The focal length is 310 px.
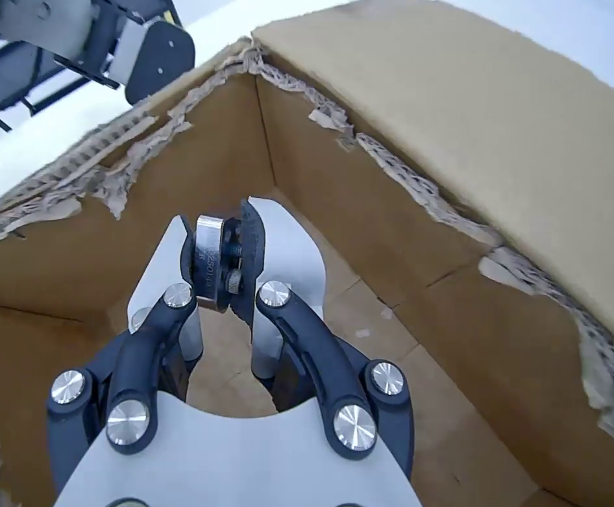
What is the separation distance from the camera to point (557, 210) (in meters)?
0.12

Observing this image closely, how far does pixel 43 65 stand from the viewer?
860 millimetres

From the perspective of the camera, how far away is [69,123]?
334 millimetres

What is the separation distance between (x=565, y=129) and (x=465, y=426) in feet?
0.67

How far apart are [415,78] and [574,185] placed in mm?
76

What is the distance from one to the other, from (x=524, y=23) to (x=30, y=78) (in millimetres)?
1935

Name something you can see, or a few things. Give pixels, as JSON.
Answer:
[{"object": "box", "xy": [388, 222]}]

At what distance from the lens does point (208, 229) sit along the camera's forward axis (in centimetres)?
10.6

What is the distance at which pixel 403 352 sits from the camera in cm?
25.6

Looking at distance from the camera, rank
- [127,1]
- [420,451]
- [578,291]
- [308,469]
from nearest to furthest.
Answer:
[308,469] → [578,291] → [420,451] → [127,1]

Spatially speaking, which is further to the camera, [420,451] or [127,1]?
[127,1]

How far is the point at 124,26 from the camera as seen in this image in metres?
0.16

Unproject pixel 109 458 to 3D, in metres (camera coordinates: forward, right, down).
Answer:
(0.054, -0.035, 0.037)

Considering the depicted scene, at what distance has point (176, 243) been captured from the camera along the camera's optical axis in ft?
0.34

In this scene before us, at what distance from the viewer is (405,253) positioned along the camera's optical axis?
7.43 inches

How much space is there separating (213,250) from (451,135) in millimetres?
105

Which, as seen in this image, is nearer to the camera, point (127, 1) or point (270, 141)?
point (270, 141)

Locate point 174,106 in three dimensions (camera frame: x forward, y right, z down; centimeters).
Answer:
(16.9, -8.0, -8.7)
